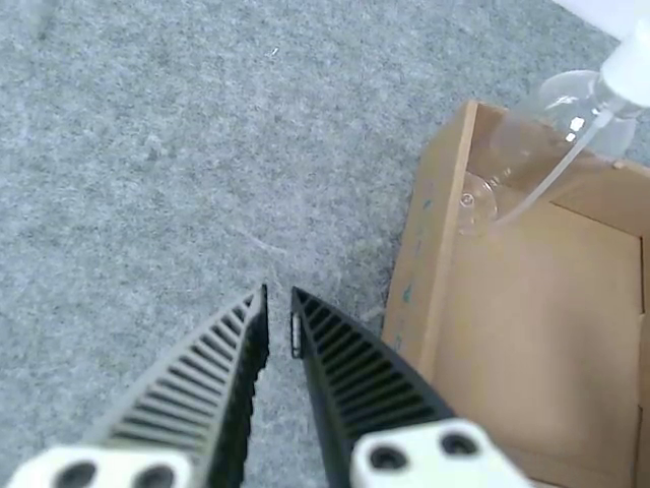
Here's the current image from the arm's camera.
[request] The point at (310, 311) is how far from the camera? Use inches. Answer in JSON.
[reply] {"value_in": 5.1}
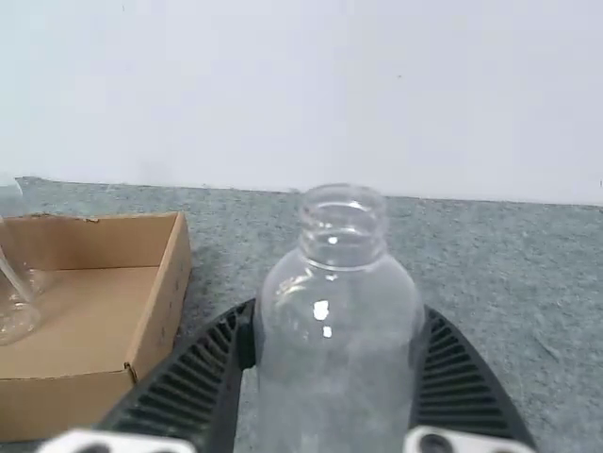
[request] The point at (454, 305) is how far from the camera? Use inches. Answer in JSON.
[reply] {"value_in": 12.8}
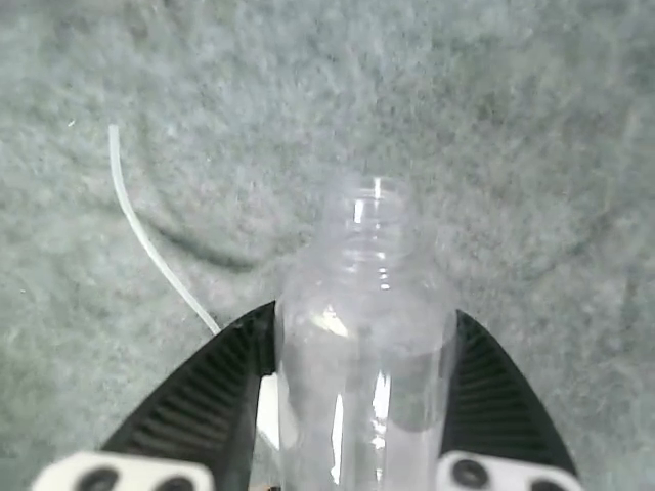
[request] The point at (509, 382) is how far from the camera? Use inches. Answer in JSON.
[reply] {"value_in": 3.9}
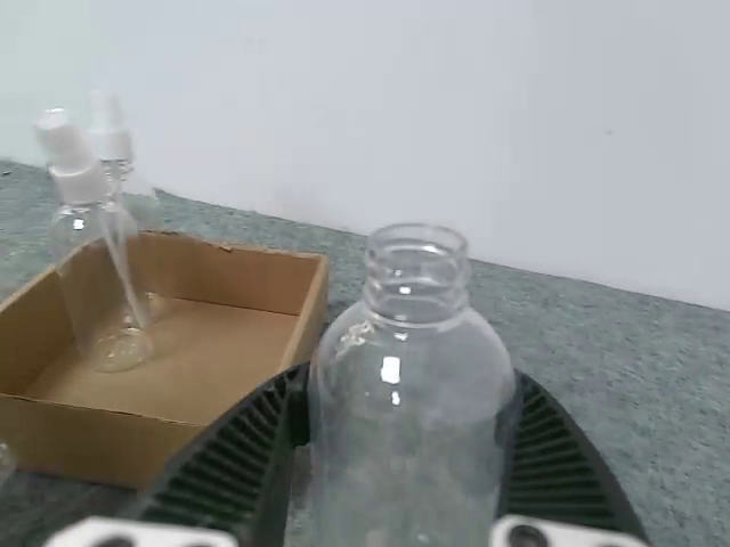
[request] The uncapped bottle at (413, 343) is how far from the camera? Use inches. Answer in JSON.
[reply] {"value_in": 4.2}
